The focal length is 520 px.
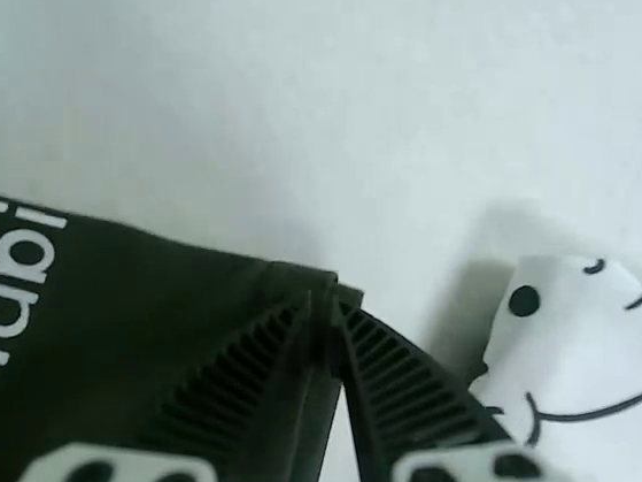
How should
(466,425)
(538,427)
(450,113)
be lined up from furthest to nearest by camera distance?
(450,113) > (538,427) > (466,425)

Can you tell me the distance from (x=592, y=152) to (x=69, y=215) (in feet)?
0.531

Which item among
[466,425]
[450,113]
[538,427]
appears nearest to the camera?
[466,425]

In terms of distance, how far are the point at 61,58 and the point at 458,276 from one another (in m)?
0.136

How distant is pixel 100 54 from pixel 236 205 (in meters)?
0.058

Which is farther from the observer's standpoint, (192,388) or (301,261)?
(301,261)

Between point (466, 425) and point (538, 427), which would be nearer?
point (466, 425)

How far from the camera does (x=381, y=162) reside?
162 millimetres

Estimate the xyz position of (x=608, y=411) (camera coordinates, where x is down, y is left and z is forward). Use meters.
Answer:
(0.046, -0.078, 0.137)

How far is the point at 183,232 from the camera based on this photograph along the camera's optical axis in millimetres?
157

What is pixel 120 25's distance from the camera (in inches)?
6.13

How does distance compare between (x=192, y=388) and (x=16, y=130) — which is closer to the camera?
(x=192, y=388)

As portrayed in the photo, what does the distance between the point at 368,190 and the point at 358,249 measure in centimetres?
1.9

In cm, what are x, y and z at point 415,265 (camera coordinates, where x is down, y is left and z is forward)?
(0.8, -3.0, 16.3)

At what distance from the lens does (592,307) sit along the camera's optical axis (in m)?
0.135

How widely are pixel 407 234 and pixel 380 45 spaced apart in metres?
0.060

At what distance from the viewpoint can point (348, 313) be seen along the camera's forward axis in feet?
0.411

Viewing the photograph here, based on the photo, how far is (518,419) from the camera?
138mm

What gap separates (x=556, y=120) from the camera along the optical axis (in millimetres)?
168

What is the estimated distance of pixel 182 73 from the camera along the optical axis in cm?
15.7

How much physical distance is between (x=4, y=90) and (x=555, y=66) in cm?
16.9

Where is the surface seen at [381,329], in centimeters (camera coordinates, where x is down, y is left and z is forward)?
(2.0, -1.4, 11.6)

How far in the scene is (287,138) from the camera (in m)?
0.160
